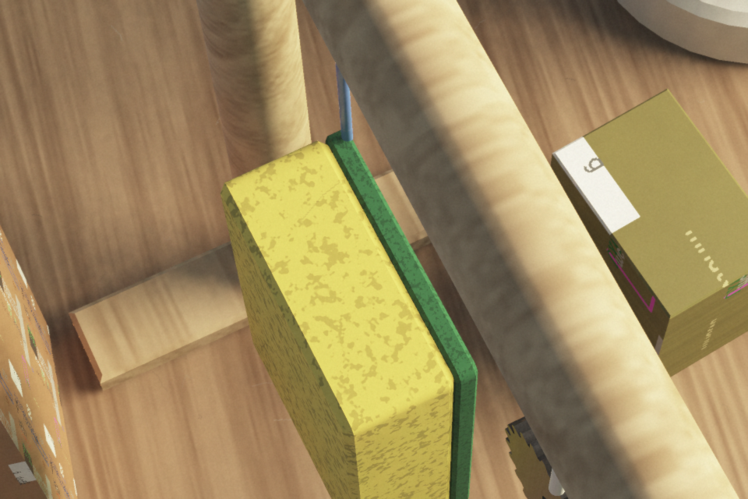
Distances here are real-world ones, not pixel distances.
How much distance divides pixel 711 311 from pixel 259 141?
17.0cm

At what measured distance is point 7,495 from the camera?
0.632 metres

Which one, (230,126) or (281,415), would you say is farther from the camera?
(281,415)

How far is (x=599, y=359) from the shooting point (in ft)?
1.220

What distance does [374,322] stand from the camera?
0.502 metres

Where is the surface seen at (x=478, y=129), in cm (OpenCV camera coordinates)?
(2.0, -2.3, 39.0)

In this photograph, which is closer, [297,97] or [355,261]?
[355,261]

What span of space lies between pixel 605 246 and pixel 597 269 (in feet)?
1.053

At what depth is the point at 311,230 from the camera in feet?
1.678

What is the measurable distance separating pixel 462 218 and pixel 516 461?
0.118m

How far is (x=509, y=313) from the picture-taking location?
37.9 centimetres

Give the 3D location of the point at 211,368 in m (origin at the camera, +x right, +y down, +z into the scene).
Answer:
(-0.059, 0.043, 0.752)

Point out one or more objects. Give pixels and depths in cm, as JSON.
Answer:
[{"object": "sponge", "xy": [351, 327], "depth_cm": 50.1}]

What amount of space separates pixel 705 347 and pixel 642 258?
0.067 m

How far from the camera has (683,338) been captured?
0.710 meters

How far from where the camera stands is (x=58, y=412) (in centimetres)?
73.0

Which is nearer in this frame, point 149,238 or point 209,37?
point 209,37

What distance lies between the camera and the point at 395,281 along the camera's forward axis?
1.660 ft
